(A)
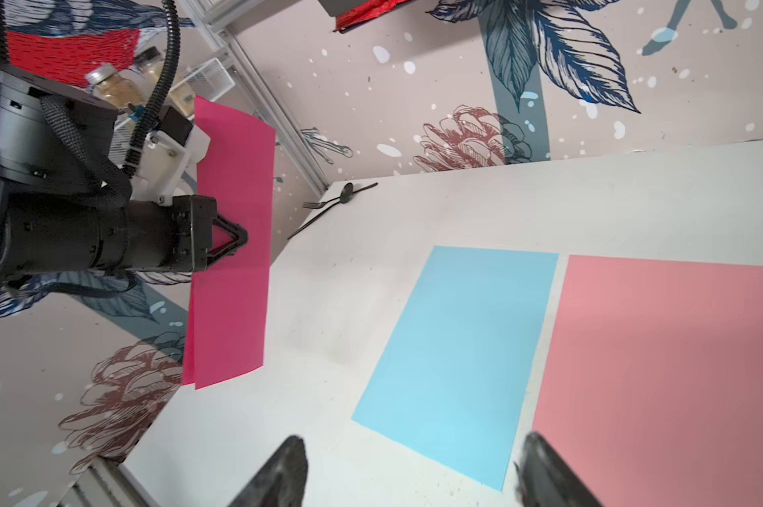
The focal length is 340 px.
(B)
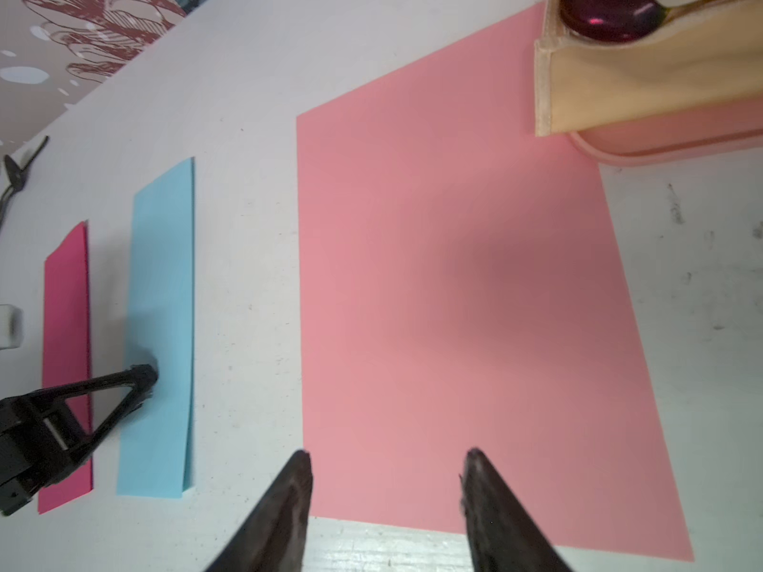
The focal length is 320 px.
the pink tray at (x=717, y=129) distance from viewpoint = 16.0 centimetres
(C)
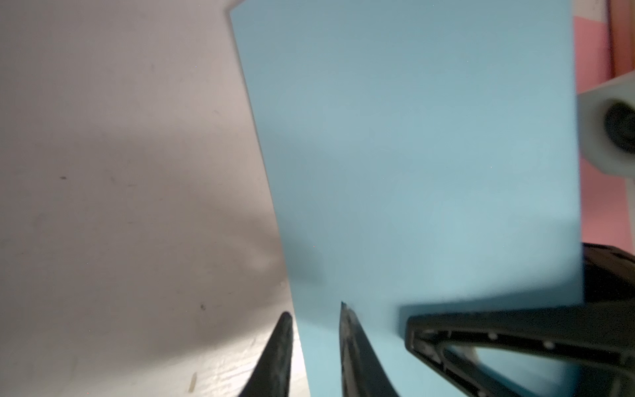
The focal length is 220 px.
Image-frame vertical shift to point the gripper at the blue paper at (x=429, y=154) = up
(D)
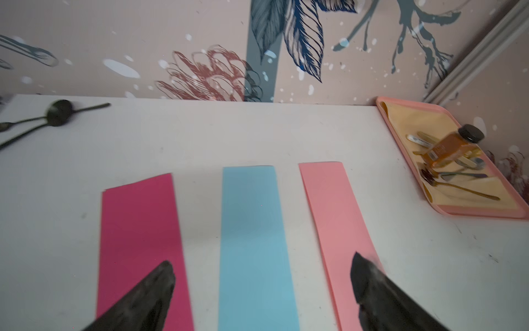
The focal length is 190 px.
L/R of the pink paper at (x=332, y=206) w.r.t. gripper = right
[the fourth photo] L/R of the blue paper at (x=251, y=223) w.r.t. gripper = left
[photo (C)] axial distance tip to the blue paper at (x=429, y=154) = 2.4 centimetres
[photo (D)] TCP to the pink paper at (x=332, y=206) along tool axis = 22.4 centimetres
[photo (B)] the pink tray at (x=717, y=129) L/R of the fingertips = right
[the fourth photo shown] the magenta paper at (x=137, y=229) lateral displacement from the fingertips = 19.2 centimetres left
